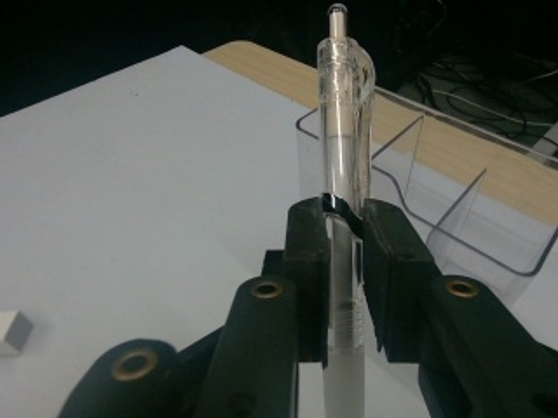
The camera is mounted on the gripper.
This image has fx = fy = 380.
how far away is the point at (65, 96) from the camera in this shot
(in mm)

The depth of the point at (65, 96) is 430 millimeters.

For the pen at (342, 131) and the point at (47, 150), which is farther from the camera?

Given the pen at (342, 131) and the point at (47, 150), the farther one from the lens is the point at (47, 150).

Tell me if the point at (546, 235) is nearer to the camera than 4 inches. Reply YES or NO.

NO

